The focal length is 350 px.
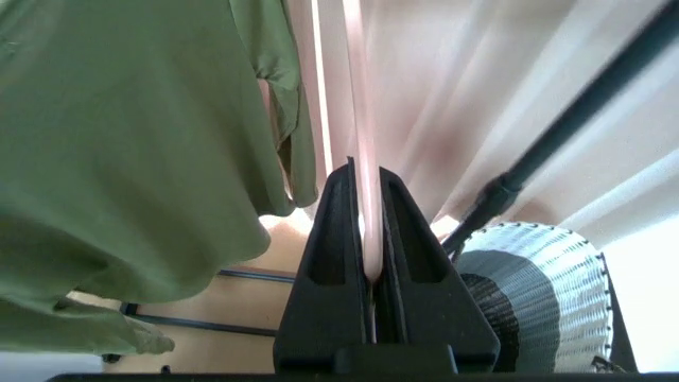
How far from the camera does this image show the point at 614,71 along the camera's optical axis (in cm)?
21.5

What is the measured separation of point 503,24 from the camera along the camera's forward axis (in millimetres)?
460

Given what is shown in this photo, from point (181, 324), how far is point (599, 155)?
106.4 cm

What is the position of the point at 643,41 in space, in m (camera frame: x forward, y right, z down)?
(0.198, 0.179, -0.086)

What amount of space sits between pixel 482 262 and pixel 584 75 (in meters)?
0.515

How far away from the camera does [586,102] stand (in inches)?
9.29

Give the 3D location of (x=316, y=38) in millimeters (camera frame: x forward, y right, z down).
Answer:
(474, -27, -208)

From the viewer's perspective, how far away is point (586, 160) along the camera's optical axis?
736 millimetres

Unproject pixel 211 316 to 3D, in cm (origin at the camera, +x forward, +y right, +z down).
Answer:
(90.4, -32.9, 33.5)

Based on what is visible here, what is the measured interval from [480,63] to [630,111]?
1.057ft

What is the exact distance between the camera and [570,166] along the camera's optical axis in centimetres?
75.5

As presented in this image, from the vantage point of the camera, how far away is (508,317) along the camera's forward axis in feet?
3.002

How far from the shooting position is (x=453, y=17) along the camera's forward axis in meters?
0.453

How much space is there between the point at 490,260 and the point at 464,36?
60.9cm

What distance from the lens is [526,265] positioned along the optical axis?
84.7cm

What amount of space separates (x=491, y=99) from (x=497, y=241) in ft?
1.249

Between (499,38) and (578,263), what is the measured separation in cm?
54.5

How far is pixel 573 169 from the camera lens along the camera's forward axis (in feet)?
2.512
